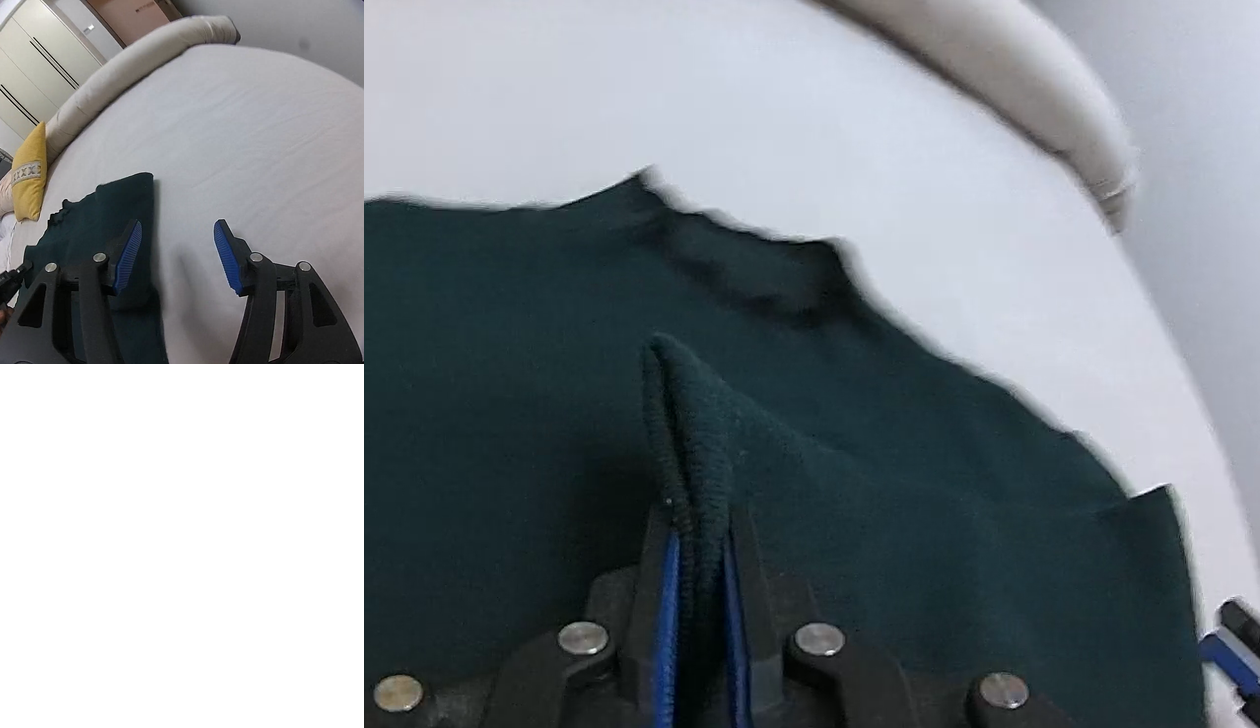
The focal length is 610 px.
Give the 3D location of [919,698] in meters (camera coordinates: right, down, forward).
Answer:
(0.017, 0.045, 0.073)

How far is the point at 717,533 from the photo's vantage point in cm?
11.1

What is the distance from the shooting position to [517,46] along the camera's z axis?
0.245 meters

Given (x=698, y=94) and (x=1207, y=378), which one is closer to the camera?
(x=698, y=94)

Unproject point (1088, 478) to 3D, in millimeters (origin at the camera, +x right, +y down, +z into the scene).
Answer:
(150, 60, 292)

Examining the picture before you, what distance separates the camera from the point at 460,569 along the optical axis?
116 mm

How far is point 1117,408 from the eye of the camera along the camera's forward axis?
414 millimetres

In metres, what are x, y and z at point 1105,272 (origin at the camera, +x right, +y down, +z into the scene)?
(0.317, -0.094, 0.581)

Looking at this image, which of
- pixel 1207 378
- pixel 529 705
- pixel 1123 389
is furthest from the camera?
pixel 1207 378

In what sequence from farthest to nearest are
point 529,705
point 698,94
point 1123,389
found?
point 1123,389 → point 698,94 → point 529,705

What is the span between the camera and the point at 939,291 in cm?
33.2

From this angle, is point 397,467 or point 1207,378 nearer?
point 397,467

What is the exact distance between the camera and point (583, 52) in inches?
10.68

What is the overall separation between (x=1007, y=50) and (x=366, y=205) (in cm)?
67.6

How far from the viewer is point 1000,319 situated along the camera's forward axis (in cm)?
36.3

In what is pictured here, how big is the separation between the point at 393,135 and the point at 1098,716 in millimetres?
374

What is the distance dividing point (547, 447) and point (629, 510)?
2.8 centimetres

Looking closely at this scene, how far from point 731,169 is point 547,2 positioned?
164mm

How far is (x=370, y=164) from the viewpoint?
16.1cm

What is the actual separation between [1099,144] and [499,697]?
0.858 m

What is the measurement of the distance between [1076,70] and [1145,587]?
662mm

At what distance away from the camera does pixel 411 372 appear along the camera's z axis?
130 mm

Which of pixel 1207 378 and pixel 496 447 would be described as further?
pixel 1207 378
